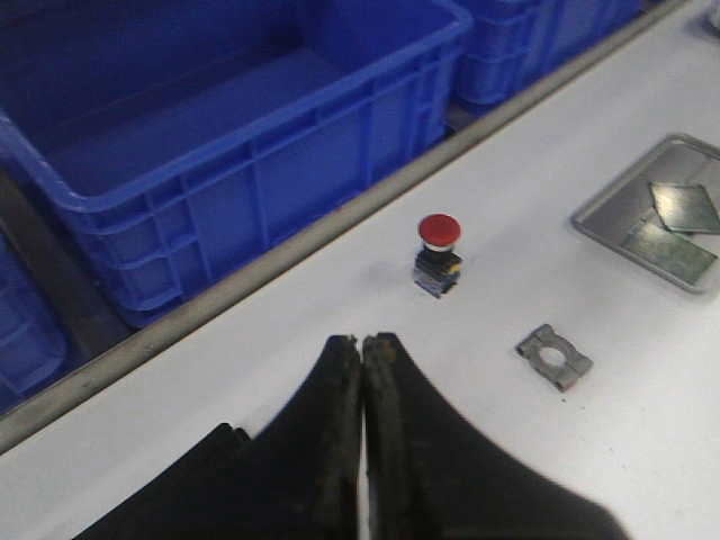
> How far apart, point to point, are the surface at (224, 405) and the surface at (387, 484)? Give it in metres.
0.409 m
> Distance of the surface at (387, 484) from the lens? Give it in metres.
0.086 m
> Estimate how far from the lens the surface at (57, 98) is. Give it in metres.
0.621 m
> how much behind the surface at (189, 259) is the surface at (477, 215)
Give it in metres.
0.141 m
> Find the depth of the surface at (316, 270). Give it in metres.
0.568 m
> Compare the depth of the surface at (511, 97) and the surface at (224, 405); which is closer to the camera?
the surface at (224, 405)
